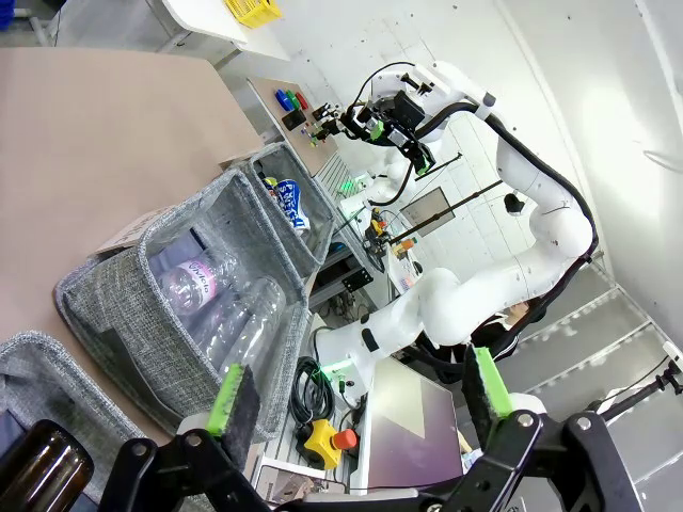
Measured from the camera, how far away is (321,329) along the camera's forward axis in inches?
40.66

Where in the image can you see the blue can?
[294,204]

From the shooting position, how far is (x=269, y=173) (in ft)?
2.854

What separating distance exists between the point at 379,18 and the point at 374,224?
1841 mm

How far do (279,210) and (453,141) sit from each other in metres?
2.865

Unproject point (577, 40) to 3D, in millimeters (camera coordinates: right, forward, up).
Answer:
(1622, 1979, 1521)

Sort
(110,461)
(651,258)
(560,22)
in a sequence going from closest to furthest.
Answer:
(110,461) → (560,22) → (651,258)

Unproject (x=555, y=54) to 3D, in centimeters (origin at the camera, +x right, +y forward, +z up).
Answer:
(167.6, 239.1, 162.0)

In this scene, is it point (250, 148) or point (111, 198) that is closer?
point (111, 198)

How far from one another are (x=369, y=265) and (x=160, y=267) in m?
1.627

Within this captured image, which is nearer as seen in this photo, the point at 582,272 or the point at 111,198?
the point at 111,198

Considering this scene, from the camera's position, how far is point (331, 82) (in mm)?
3021

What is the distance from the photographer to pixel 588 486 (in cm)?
6.8

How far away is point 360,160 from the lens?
3.137m

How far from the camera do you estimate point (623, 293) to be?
3.012 meters

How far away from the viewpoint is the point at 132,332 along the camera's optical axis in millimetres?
269

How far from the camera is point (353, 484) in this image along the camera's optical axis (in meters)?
0.760

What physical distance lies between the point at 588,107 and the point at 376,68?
1.753 m
